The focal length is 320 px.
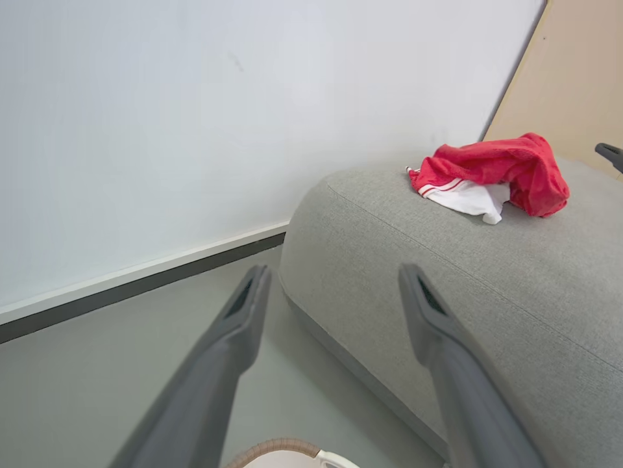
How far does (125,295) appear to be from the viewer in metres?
0.635

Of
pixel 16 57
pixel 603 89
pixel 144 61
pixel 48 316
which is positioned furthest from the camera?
pixel 603 89

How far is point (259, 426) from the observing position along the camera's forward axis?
0.486 meters

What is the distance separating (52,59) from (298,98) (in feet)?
1.384

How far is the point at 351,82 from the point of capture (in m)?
0.772

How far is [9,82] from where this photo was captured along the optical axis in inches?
15.04

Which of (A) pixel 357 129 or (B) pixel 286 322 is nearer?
(B) pixel 286 322

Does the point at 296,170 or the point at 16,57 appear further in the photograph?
the point at 296,170

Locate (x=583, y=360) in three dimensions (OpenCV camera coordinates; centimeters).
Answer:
(28.7, 13.3, 30.4)

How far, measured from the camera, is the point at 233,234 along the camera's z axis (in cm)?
76.8

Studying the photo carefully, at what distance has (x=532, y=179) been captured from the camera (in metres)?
0.409

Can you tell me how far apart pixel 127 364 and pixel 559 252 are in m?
0.681

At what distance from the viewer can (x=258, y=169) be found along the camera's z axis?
719 millimetres

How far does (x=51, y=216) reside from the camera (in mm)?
486

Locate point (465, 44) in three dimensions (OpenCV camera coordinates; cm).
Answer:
(50.1, -61.5, 100.8)

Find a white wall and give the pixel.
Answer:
(170, 129)

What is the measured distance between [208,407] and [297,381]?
553mm

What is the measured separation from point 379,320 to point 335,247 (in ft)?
0.409
